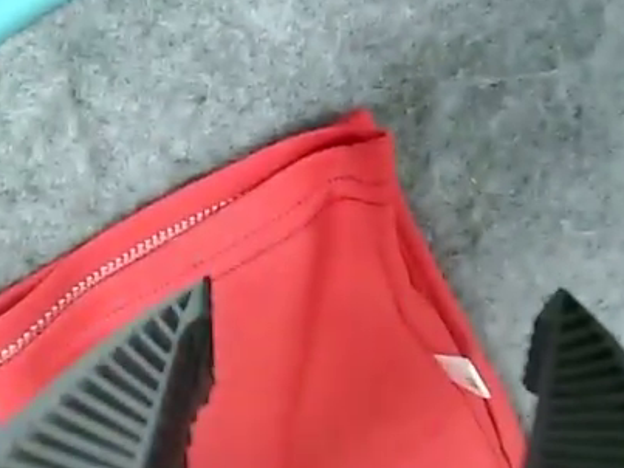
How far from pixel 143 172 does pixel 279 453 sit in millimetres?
105

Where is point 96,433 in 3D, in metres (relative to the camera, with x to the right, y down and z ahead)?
(-0.028, 0.026, 0.091)

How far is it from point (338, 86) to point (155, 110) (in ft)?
0.164

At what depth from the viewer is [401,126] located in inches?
7.79

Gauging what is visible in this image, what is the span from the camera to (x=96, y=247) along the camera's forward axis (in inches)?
7.68

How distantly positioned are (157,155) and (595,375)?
125 mm

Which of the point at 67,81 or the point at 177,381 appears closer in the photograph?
the point at 177,381

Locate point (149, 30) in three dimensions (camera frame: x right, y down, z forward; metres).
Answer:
(-0.041, -0.052, 0.175)

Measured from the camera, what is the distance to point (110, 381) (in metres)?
0.100

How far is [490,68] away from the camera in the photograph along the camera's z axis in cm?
19.4

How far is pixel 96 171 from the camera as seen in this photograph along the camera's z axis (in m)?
0.189

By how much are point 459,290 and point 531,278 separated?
2.2 centimetres

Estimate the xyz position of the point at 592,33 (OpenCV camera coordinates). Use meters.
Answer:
(0.075, -0.054, 0.192)

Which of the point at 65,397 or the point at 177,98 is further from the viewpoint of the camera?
the point at 177,98

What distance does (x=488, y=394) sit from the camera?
230mm

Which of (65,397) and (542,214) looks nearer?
(65,397)

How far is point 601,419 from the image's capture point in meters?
0.096

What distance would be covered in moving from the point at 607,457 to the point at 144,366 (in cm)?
6.2

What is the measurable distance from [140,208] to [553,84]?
12.0 cm

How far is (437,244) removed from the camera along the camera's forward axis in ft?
0.706

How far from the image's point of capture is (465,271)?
0.220 meters
